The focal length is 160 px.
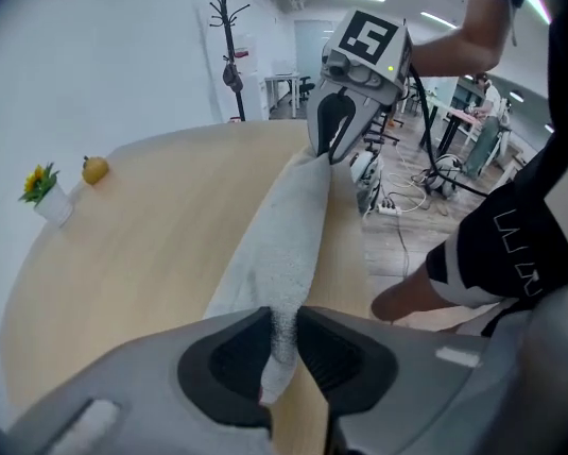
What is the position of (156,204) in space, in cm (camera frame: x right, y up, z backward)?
(-21.0, 3.8, -22.2)

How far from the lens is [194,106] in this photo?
40.75 inches

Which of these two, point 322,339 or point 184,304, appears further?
point 184,304

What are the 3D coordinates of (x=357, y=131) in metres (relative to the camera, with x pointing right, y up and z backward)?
(0.093, 0.121, -0.175)

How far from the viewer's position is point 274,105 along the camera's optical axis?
3.229 m

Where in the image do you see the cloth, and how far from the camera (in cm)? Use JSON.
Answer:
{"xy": [279, 334], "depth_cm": 9.7}

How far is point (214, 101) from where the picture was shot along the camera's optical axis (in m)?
1.270

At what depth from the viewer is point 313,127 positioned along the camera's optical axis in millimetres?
203

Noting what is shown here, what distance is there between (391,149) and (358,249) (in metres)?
2.549

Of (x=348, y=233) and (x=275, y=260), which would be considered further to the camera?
(x=348, y=233)

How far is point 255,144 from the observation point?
0.321 meters

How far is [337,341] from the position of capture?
62 mm

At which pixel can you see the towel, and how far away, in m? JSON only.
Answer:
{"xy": [284, 237], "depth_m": 0.135}

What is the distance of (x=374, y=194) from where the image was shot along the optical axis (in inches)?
44.89

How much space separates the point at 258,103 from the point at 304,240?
7.319ft

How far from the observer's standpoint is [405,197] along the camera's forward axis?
1.317 m

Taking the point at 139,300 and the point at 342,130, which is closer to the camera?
the point at 139,300

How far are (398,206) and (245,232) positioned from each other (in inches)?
59.55

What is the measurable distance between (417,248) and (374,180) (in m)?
0.605
